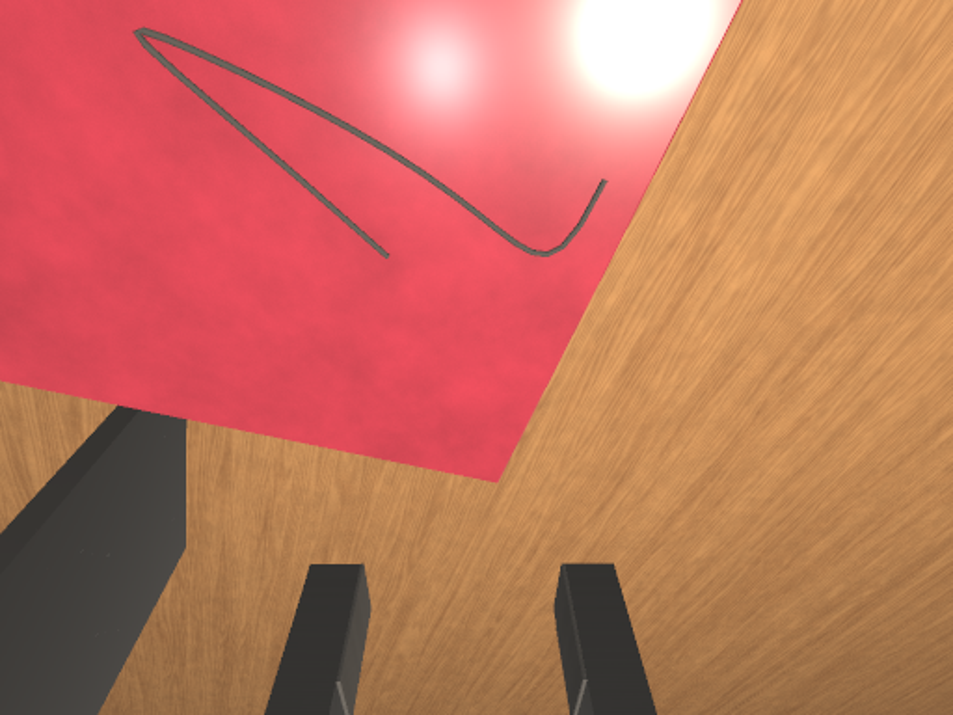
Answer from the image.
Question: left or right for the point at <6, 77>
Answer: left

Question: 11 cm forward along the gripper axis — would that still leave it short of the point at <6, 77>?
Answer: yes

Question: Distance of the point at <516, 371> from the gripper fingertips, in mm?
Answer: ~285 mm

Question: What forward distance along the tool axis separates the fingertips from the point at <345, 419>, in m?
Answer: ~0.258 m

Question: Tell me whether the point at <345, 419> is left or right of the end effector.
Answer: left

